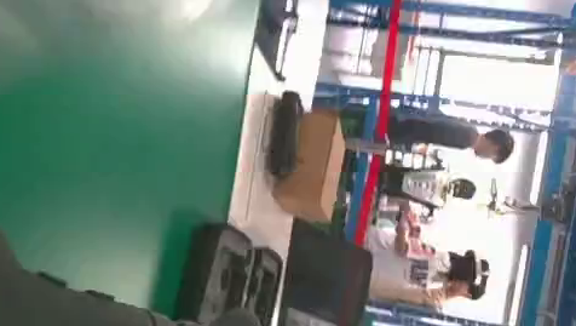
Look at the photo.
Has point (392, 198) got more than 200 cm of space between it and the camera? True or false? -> True
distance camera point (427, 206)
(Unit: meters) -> Roughly 3.688 m
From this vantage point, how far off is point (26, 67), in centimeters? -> Roughly 43.8 cm
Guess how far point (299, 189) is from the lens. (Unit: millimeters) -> Roughly 1195 mm
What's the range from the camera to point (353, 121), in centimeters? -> Roughly 267.4 cm
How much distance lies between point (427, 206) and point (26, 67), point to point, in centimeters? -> Roughly 349.2 cm
